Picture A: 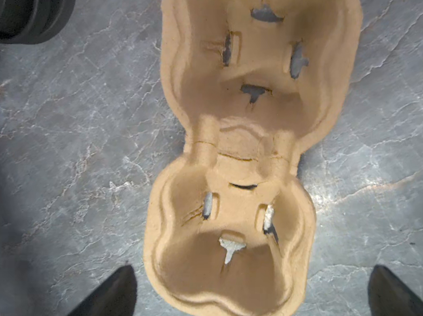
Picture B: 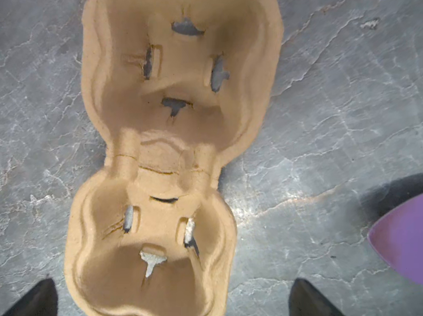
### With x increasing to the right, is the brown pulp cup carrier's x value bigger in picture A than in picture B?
yes

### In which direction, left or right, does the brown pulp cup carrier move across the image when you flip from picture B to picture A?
right

